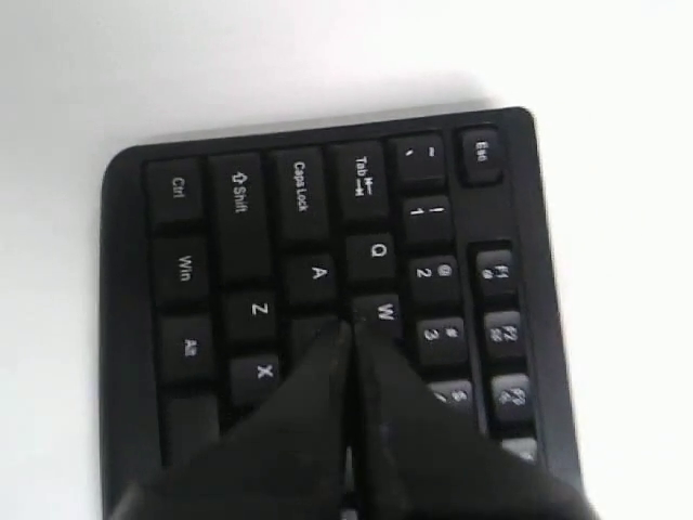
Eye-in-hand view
Question: Estimate the distance from the camera to pixel (x=484, y=112).
Answer: 172 mm.

Question: Estimate the distance from the camera to pixel (x=364, y=382).
Answer: 88 mm.

Question: Estimate the distance from the camera to pixel (x=180, y=154).
Answer: 168 mm.

Question: Estimate the distance from the camera to pixel (x=358, y=265).
Answer: 163 mm.

Question: Estimate the distance from the camera to pixel (x=86, y=172).
Answer: 179 mm.

Question: Estimate the distance from the camera to pixel (x=141, y=33).
Answer: 185 mm.

Question: Guess how far pixel (x=627, y=308) is from the lens.
Answer: 187 mm.

